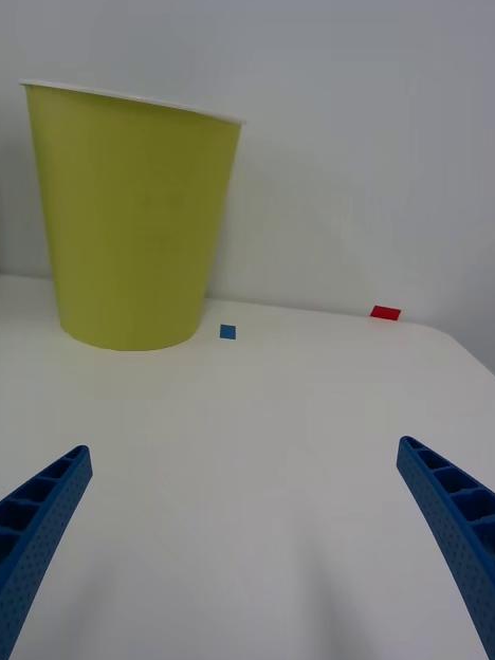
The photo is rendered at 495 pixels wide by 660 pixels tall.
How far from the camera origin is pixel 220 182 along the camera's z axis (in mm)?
390

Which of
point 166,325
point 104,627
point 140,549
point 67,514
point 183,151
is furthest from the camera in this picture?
point 166,325

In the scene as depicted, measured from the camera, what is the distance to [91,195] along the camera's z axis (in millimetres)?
344

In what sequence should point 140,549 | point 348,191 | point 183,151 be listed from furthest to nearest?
point 348,191
point 183,151
point 140,549

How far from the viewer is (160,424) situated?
32.8cm

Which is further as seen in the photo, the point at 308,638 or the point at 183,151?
the point at 183,151

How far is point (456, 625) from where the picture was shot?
0.712 ft

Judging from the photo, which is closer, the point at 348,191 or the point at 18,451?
the point at 18,451

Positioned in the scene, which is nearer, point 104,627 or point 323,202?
point 104,627

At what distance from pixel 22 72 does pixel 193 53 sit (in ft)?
0.625

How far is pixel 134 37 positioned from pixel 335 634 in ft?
1.828

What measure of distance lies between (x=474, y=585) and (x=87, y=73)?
0.556 meters

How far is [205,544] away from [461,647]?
0.461 ft

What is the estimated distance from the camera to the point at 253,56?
464 mm

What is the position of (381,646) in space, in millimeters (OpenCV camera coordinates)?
(66, 156, 201)

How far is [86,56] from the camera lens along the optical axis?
454 mm

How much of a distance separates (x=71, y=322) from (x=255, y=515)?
0.902 ft

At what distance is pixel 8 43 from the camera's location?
1.460 feet

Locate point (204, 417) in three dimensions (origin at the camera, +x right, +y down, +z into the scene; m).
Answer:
(-0.036, 0.073, 0.345)

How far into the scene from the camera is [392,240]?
1.892 ft

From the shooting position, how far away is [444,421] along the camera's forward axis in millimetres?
396

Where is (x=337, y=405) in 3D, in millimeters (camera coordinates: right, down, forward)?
(85, 71, 392)

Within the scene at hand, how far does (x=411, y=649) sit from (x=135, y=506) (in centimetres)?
16.6
